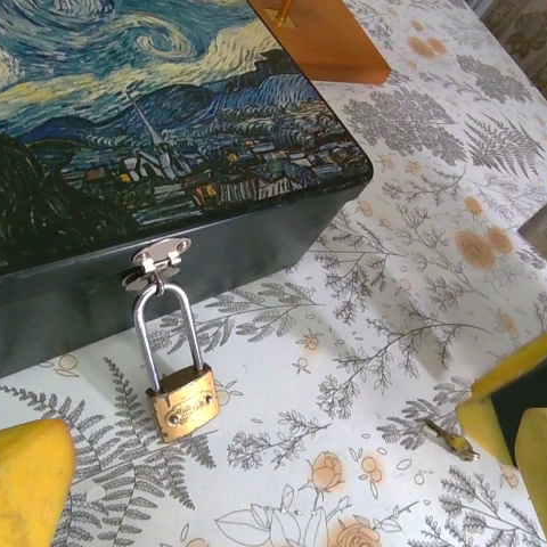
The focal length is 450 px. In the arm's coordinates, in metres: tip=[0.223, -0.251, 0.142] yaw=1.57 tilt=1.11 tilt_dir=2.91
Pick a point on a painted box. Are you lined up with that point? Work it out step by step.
Painted box: pixel (89, 137)
Where the gripper would land, going straight down: (170, 510)
Offset right in the picture ≈ -0.063 m
Offset up in the picture ≈ 0.110 m
Picture right, in the arm's axes = (cos(yaw), sin(yaw)) = (cos(1.57), sin(1.57)) = (0.001, 1.000)
Picture up, in the arm's axes = (-sin(yaw), cos(yaw)) = (-1.000, 0.001)
Move = offset right * picture right + offset up * picture up = -0.063 * (0.001, 1.000) + 0.110 * (-1.000, 0.001) = (-0.110, -0.063) m
Target = tip + move = (0.223, -0.251) + (-0.110, -0.063) = (0.113, -0.314) m
Distance to move = sqrt((-0.110)^2 + (-0.063)^2) = 0.127 m
Lined up (within 0.02 m)? 0.127 >= 0.02, so no
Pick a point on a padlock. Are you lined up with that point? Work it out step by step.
Padlock: pixel (181, 397)
Where the gripper would land, going straight down: (170, 510)
Offset right in the picture ≈ -0.005 m (as if seen from straight overhead; perspective puts the point's pixel right of the landing spot)
Offset up in the picture ≈ 0.041 m
Picture right, in the arm's axes = (cos(yaw), sin(yaw)) = (cos(1.57), sin(1.57)) = (0.001, 1.000)
Picture up, in the arm's axes = (-sin(yaw), cos(yaw)) = (-1.000, 0.001)
Move = offset right * picture right + offset up * picture up = -0.005 * (0.001, 1.000) + 0.041 * (-1.000, 0.001) = (-0.041, -0.005) m
Target = tip + move = (0.223, -0.251) + (-0.041, -0.005) = (0.182, -0.256) m
Distance to move = sqrt((-0.041)^2 + (-0.005)^2) = 0.041 m
Lined up (within 0.02 m)? 0.041 >= 0.02, so no
